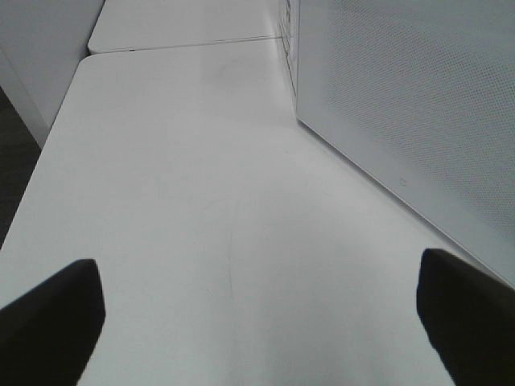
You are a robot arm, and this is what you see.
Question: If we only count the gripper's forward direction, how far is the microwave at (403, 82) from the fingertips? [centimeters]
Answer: around 26.0 cm

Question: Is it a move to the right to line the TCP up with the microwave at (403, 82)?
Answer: yes

